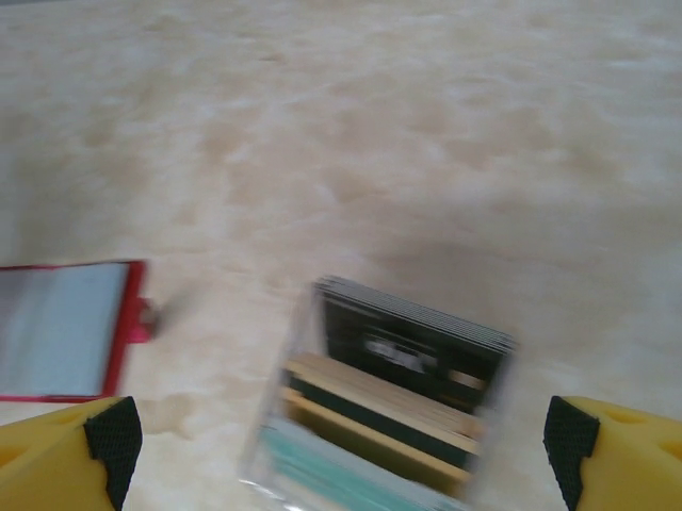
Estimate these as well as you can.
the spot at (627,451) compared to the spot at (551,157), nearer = spot at (627,451)
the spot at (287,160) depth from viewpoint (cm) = 33
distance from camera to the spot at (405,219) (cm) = 29
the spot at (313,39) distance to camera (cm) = 38
